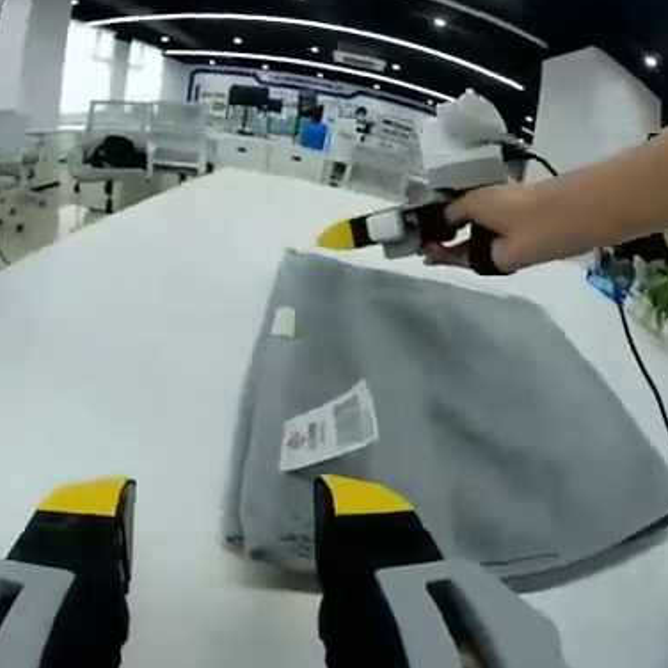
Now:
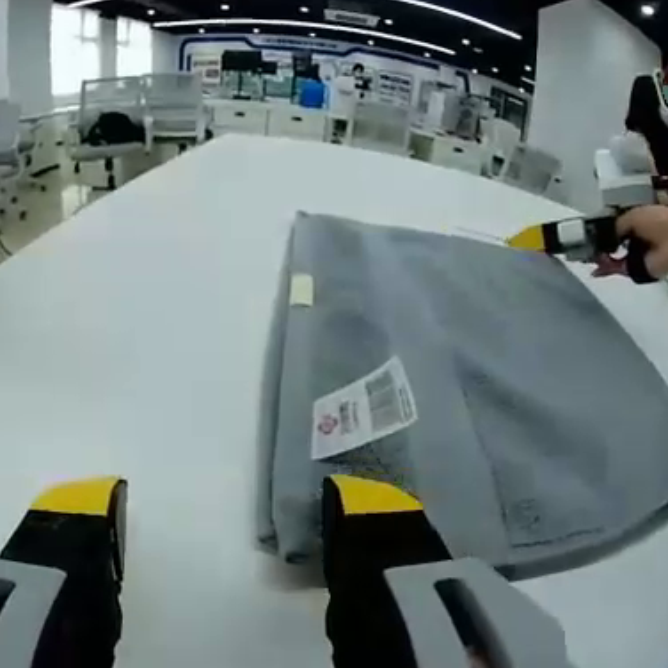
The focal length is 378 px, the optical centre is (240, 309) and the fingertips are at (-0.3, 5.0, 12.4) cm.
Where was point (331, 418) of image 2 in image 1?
[300, 435]
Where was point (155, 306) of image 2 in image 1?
[145, 323]
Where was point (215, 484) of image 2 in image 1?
[190, 487]
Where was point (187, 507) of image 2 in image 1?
[163, 506]
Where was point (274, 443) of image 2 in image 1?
[246, 455]
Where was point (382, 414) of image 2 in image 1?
[347, 434]
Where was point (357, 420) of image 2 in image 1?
[324, 438]
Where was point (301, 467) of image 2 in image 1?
[269, 477]
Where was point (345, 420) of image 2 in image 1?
[313, 437]
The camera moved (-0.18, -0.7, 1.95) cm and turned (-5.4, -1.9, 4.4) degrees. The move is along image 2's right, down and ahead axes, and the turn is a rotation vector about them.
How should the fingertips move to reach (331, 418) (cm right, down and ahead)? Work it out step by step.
Same point in image 1: (300, 435)
Lens distortion: small
Corrected for the turn = (300, 435) rotated by (5.4, 1.9, -4.4) degrees = (319, 392)
Shift in y = 392 - 418 = -26 px
Pixels from centre = 392 - 309 = 83 px
Depth = (focal length * move down - pixels from centre * move ahead) / shift = (378 * (-0.7) - 83 * 1.95) / (-26) = (-264.6 - 161.85) / (-26) = -426.45 / (-26) = 16.4 cm
Right of the camera ~ 4.1 cm
Down from the camera ~ 4.9 cm
Offset = (right, down, depth) - fingertips = (4.1, 4.9, 16.4) - (-0.3, 5.0, 12.4) = (4.4, -0.1, 4.0) cm
Would closing now pinch that exact spot? no
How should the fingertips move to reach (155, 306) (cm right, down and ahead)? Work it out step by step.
Same point in image 1: (145, 323)
Lens distortion: too large to triangulate
Depth ~ 24.1 cm
Right of the camera = (x - centre x) * depth / focal length = (155 - 240) * 24.1 / 378 = -5.4 cm
Down from the camera = (y - centre y) * depth / focal length = (306 - 309) * 24.1 / 378 = -0.2 cm
Offset = (right, down, depth) - fingertips = (-5.4, -0.2, 24.1) - (-0.3, 5.0, 12.4) = (-5.1, -5.2, 11.7) cm
Would closing now pinch that exact spot? no
